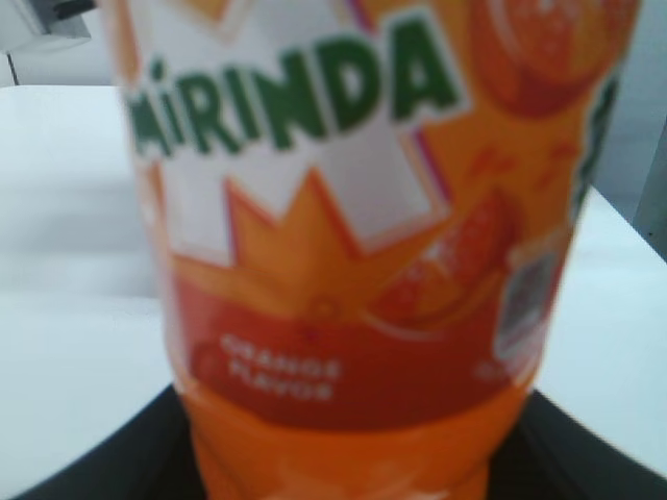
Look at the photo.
(1) How far is the point at [126, 356] from where the picture was taken?
Options: 24.1 centimeters | 44.6 centimeters
Solution: 24.1 centimeters
(2) Which one is closer up, the point at [90, 427] or the point at [96, 27]?
Options: the point at [96, 27] | the point at [90, 427]
Solution: the point at [90, 427]
(3) Give me the depth of the point at [97, 176].
Options: 79.2 centimeters | 41.2 centimeters | 152.2 centimeters | 21.4 centimeters
Solution: 41.2 centimeters
(4) Compare the depth of the point at [46, 257] and the point at [628, 199]; which is closer to the camera?
Options: the point at [46, 257] | the point at [628, 199]
Solution: the point at [46, 257]
(5) Quick sanity check: the point at [626, 343] more than 60 centimeters out from the camera?
Options: Yes | No
Solution: No
